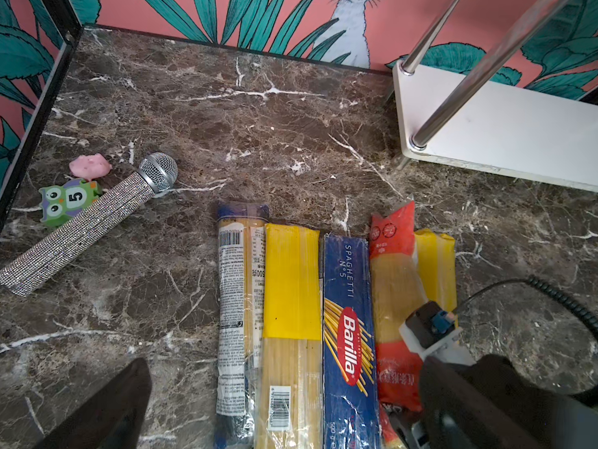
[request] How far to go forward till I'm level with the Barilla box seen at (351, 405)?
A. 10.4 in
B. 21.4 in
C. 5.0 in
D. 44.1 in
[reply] C
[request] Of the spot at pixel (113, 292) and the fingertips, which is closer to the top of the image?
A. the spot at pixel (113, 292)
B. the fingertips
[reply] A
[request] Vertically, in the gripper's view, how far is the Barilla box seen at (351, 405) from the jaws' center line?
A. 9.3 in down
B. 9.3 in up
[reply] A
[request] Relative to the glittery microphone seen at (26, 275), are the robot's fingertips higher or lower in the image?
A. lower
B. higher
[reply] A
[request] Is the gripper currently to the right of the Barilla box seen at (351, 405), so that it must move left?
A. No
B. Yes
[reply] A
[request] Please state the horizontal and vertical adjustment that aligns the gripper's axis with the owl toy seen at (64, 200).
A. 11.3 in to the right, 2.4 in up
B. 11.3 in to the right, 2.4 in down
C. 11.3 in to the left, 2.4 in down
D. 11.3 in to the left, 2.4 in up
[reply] C
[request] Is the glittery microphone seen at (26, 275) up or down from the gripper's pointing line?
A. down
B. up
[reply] A
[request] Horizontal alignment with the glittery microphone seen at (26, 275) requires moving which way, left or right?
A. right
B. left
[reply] B
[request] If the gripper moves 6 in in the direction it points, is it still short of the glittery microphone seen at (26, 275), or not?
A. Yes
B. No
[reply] A
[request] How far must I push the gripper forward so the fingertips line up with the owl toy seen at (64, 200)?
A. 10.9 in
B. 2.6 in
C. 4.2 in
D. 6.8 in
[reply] A
